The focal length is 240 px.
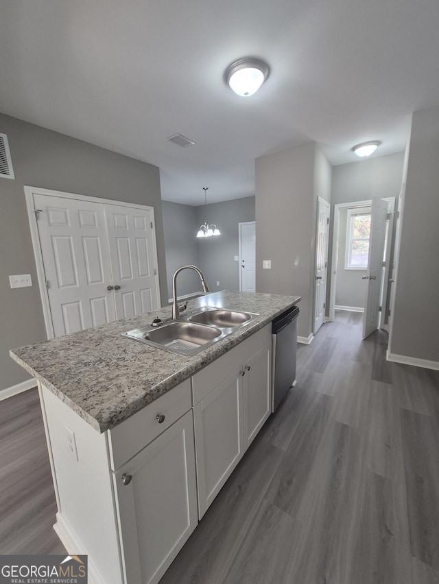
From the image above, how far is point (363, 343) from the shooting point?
3.49m

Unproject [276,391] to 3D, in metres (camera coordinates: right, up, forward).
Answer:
(0.47, -0.82, 1.95)

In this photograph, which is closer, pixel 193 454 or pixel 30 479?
pixel 193 454

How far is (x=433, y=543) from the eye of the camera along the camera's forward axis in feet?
3.74

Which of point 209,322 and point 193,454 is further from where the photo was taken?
point 209,322

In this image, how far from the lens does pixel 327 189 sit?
3910 mm

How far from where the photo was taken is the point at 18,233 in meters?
2.41

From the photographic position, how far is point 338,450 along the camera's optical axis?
1671 millimetres

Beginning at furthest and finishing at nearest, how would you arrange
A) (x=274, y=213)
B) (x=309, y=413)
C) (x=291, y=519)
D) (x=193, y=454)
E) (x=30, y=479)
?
1. (x=274, y=213)
2. (x=309, y=413)
3. (x=30, y=479)
4. (x=291, y=519)
5. (x=193, y=454)

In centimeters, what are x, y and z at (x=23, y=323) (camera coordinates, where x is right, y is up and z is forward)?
(-208, -33, 251)

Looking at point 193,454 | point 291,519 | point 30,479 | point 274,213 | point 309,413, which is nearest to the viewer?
point 193,454

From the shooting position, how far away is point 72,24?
1.42 meters

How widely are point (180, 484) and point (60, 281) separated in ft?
8.47

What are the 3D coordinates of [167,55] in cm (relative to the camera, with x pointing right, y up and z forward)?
(-37, 167, 166)

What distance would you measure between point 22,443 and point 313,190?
4.00m

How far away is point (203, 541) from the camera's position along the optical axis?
117 cm

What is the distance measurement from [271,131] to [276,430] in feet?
10.3

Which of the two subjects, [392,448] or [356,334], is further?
[356,334]

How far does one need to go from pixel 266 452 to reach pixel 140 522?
1.08 metres

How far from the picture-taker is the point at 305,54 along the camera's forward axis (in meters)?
1.68

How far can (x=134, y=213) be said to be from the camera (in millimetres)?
3438

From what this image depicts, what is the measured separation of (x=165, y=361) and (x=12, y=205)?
2553 millimetres

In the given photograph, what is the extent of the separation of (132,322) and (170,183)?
3.94 metres
